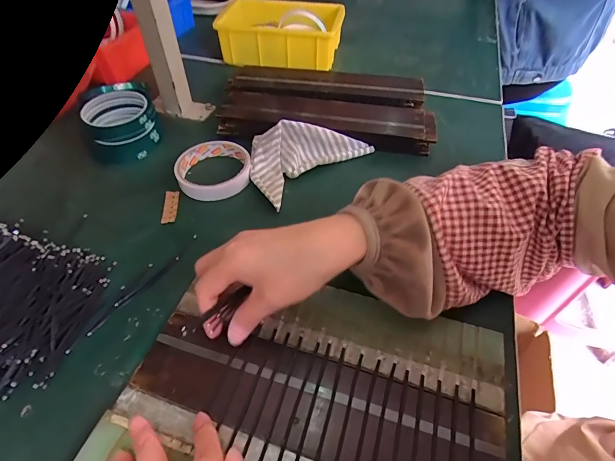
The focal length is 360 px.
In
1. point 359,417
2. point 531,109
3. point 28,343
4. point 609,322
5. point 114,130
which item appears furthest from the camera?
point 531,109

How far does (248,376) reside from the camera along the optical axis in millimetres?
279

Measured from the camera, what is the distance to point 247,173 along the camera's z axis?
428 mm

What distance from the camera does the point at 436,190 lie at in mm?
275

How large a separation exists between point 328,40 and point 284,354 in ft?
1.570

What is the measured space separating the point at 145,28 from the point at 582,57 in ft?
3.946

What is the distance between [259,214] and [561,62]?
1.095 meters

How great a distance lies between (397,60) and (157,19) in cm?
42.6

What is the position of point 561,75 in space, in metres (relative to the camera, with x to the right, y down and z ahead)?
(0.759, -0.463, 1.082)

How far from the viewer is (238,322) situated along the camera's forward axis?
28.1 centimetres

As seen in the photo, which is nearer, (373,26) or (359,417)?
(359,417)

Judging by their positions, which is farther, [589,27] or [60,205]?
[589,27]

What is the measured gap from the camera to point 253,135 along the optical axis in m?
0.476

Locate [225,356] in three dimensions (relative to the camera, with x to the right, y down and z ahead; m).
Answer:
(-0.065, 0.101, 0.289)

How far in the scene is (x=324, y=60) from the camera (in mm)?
584

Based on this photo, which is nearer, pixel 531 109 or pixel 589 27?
pixel 589 27

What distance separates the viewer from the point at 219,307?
29.6cm

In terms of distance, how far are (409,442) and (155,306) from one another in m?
0.234

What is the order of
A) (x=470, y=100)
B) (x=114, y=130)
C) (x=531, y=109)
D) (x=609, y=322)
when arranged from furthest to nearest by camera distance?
(x=531, y=109)
(x=609, y=322)
(x=470, y=100)
(x=114, y=130)

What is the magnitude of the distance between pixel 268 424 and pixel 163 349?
0.105m

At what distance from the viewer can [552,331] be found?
3.205ft

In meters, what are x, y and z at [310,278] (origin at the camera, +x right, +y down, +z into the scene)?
(0.002, 0.034, 0.256)

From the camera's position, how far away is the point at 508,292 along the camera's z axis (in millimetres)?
313
